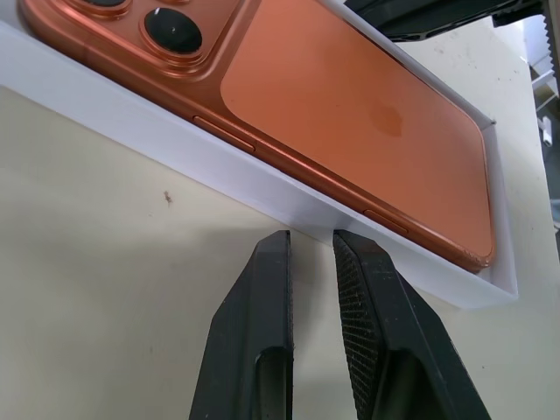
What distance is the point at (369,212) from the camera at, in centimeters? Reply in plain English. The point at (369,212) sits 10.1 cm from the camera.
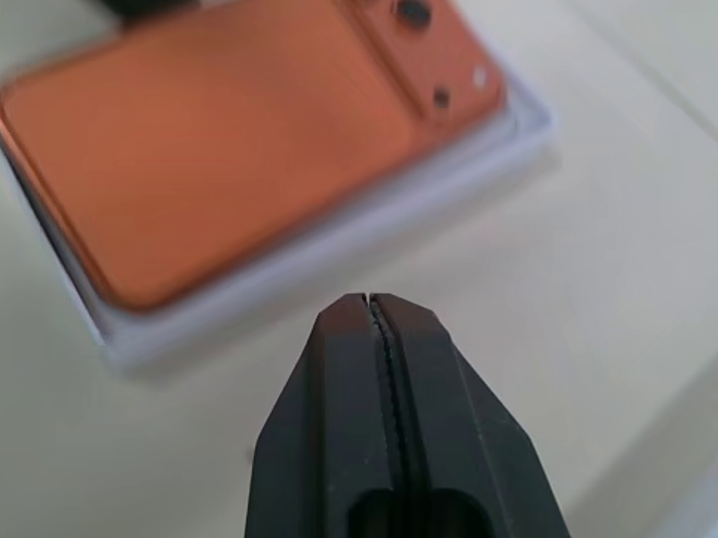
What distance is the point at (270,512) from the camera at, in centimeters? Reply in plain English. The point at (270,512) sits 6.0 cm from the camera.
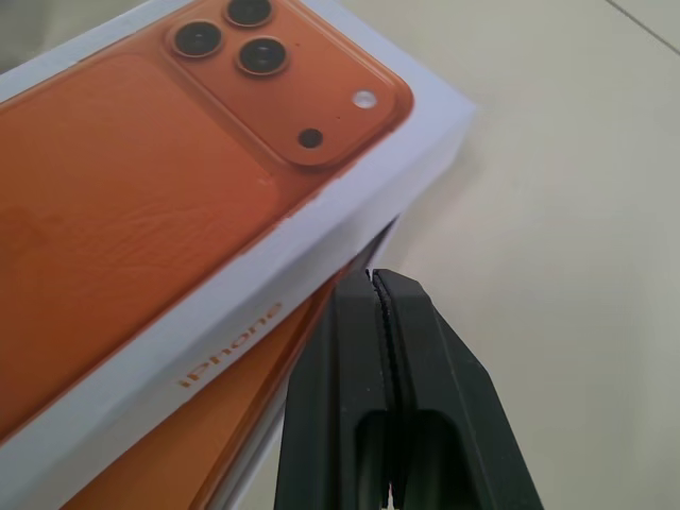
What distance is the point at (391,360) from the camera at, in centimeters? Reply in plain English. The point at (391,360) sits 6.7 cm from the camera.
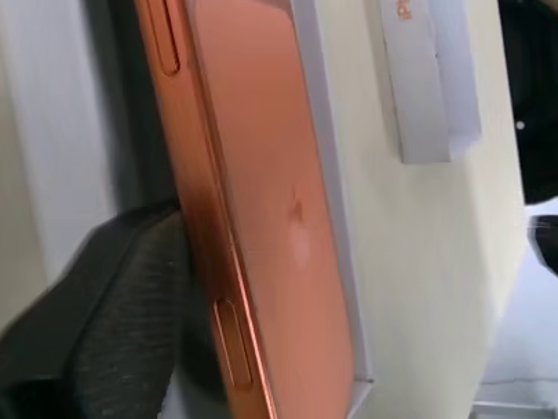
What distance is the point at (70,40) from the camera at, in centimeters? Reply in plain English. The point at (70,40) sits 10.2 cm from the camera.
